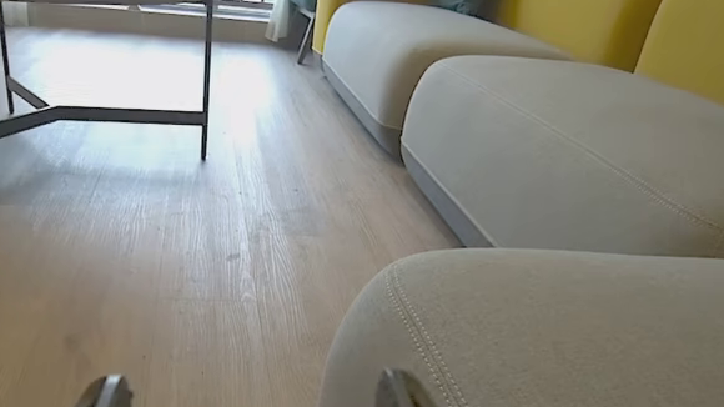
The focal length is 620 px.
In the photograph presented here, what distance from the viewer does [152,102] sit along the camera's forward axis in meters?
2.23

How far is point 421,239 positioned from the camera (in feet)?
4.76

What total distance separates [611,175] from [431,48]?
3.438 feet

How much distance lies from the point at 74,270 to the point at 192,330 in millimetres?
296

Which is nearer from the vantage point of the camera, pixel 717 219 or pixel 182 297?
pixel 717 219

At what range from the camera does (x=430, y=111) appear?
162.5 centimetres

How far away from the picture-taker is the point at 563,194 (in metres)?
1.03

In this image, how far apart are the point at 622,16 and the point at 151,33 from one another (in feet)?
8.38

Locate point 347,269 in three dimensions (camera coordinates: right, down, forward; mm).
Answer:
(-30, 134, 1267)

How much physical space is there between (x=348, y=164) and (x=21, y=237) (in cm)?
98.2

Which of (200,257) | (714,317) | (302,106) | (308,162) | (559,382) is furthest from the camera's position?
(302,106)

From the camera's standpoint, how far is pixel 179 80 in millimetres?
2577

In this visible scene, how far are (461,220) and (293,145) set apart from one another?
0.77 metres

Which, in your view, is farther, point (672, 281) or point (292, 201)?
point (292, 201)

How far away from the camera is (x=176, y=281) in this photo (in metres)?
1.11

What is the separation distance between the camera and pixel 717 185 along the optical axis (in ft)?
2.82

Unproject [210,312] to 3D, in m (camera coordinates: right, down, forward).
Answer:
(-0.260, 0.188, 1.039)

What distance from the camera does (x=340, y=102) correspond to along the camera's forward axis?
2.59 m

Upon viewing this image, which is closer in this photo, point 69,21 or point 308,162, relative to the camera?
point 308,162

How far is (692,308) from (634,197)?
0.44 metres

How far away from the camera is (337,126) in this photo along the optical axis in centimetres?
225.6

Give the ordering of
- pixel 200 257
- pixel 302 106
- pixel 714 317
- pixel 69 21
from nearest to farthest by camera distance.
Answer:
1. pixel 714 317
2. pixel 200 257
3. pixel 302 106
4. pixel 69 21

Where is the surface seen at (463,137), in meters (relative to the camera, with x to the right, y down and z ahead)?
(0.206, -0.132, 1.410)
